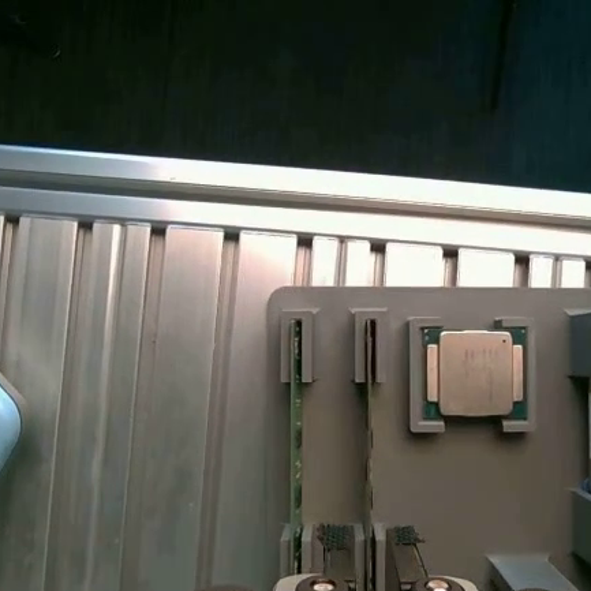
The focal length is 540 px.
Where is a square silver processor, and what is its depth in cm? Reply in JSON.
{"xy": [474, 355], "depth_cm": 27.1}
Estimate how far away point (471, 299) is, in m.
0.29
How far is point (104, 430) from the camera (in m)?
0.29
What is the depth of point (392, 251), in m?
0.29
